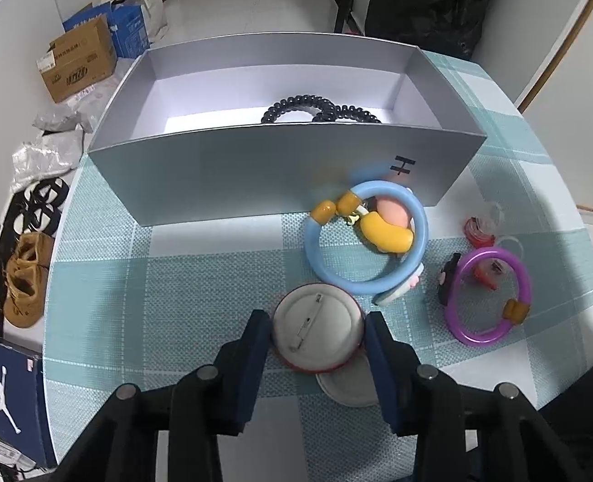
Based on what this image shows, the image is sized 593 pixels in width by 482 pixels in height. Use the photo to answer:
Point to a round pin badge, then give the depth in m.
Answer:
[316, 341], 0.114 m

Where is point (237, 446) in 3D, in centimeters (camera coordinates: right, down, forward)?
(-2.8, 9.0, 9.8)

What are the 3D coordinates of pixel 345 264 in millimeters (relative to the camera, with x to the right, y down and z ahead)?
(25, 12, 140)

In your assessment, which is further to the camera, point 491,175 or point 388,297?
point 491,175

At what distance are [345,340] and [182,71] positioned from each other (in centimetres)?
18.7

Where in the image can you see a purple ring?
(452, 310)

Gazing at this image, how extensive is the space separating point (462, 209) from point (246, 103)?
167 millimetres

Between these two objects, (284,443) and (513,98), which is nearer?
(284,443)

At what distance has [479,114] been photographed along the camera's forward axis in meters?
0.21

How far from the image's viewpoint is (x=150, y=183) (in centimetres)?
11.3

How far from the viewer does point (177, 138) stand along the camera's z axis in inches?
3.67

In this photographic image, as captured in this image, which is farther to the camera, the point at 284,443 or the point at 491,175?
the point at 491,175

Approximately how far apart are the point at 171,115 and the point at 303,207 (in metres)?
0.13

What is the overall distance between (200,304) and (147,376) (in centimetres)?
4.6

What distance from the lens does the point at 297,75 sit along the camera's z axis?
0.551 feet

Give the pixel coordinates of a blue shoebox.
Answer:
(6, 387)

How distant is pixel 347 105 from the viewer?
0.18 m

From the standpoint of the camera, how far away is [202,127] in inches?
7.01

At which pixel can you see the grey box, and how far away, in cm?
[270,173], 11.9 cm

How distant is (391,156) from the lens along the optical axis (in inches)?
4.59

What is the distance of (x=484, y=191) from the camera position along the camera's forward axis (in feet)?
0.56
